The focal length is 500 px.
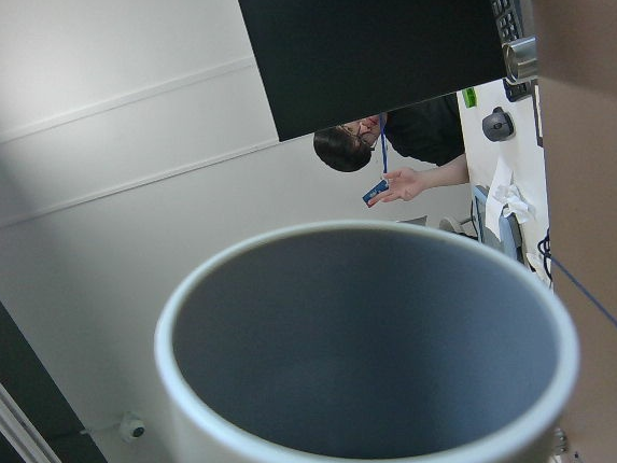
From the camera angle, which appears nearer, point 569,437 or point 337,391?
point 337,391

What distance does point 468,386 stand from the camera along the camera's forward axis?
5.20 inches

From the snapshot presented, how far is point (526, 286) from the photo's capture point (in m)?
0.116

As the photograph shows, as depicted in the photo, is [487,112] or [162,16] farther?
[162,16]

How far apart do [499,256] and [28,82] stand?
295.7cm

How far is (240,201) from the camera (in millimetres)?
2789

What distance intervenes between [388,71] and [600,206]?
30.8cm

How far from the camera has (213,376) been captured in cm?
12.0

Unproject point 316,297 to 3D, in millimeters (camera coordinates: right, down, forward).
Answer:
(2, 19, 141)

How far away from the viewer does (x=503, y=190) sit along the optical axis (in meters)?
1.104

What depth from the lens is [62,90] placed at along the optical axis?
101.17 inches

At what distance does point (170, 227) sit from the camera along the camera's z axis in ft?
9.342

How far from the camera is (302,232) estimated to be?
0.136 meters

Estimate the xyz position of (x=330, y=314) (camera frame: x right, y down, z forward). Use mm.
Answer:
(6, 24, 143)

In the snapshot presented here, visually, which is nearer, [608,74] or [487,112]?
[608,74]

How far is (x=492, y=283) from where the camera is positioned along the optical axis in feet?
0.412

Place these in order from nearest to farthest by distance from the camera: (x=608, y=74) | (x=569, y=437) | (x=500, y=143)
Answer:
(x=608, y=74), (x=569, y=437), (x=500, y=143)

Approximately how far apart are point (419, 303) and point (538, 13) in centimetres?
57.9

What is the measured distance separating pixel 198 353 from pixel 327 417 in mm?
55

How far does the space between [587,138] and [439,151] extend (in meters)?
1.030

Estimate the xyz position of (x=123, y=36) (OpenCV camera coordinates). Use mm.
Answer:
(-926, -978, 2471)

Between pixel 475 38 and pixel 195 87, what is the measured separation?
212.6cm

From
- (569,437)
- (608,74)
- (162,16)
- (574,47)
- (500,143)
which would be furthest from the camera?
(162,16)
